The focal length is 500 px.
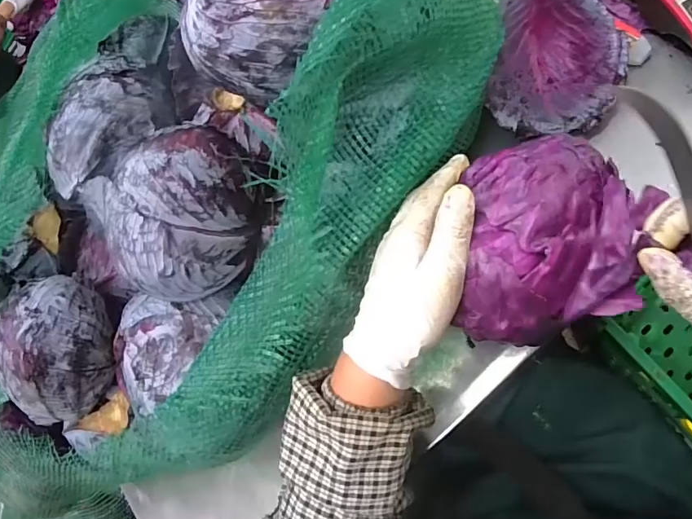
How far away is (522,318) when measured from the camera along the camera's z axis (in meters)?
0.28

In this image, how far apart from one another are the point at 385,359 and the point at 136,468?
0.997ft

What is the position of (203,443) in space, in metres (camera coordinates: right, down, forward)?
(-0.115, 0.138, 0.357)

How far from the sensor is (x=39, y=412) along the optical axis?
36.0 centimetres

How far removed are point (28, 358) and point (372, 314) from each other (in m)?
0.29

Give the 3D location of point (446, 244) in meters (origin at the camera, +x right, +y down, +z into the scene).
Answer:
(0.056, -0.009, 0.275)

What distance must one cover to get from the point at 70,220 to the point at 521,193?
0.42m

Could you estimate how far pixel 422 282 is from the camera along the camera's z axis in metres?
0.28

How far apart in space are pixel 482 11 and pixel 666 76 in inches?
9.03

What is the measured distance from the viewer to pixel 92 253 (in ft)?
1.45

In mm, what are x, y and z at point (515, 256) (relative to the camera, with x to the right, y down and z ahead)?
(95, -2, 269)

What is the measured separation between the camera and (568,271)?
0.882 feet

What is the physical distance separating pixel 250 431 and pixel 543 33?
442 millimetres

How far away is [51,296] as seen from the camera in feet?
1.21

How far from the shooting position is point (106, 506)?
1.974 ft

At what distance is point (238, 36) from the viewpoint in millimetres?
298

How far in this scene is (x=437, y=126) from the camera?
0.33 meters
